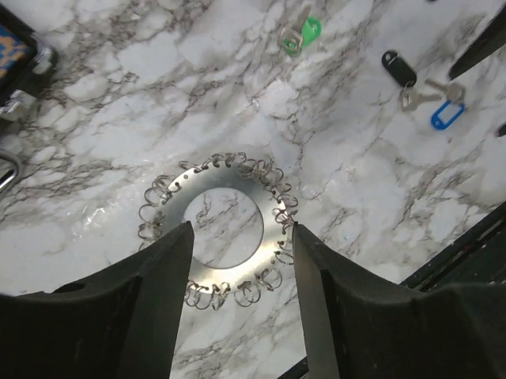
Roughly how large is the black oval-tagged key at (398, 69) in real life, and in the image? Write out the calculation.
Physical size ~ 4.9 cm
Edges: (384, 53), (413, 85)
Apparent size = sqrt((413 - 384)**2 + (85 - 53)**2) = 43 px
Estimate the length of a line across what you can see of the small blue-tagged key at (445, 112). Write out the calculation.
Physical size ~ 2.3 cm
Edges: (440, 107), (454, 121)
Apparent size = sqrt((454 - 440)**2 + (121 - 107)**2) = 20 px
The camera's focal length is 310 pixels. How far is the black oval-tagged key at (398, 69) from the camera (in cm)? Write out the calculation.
Distance from the camera = focal length * physical size / apparent size = 310 * 4.9 / 43 = 35.3 cm
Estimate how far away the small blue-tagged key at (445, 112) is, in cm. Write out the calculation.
Distance from the camera = focal length * physical size / apparent size = 310 * 2.3 / 20 = 35.6 cm
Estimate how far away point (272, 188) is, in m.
0.331
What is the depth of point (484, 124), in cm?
37.0
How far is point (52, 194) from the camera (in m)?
0.297
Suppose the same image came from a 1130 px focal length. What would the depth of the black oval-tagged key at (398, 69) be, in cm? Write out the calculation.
Distance from the camera = focal length * physical size / apparent size = 1130 * 4.9 / 43 = 128.8 cm
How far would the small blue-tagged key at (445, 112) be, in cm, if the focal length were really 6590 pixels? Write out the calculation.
Distance from the camera = focal length * physical size / apparent size = 6590 * 2.3 / 20 = 757.8 cm
